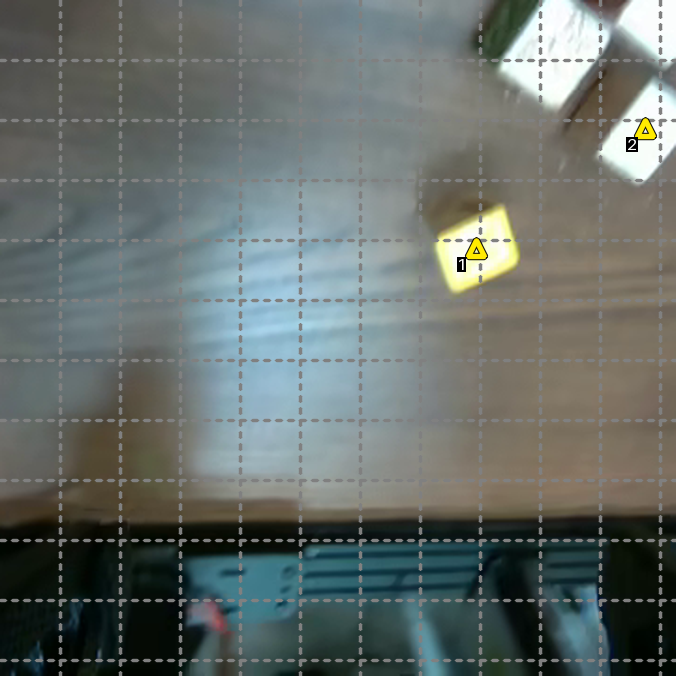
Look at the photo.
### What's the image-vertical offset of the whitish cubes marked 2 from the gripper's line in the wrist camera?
up: 0.042 m

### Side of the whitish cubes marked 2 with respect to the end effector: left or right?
right

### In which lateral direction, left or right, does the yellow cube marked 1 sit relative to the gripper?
right

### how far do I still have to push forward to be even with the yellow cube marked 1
0.175 m

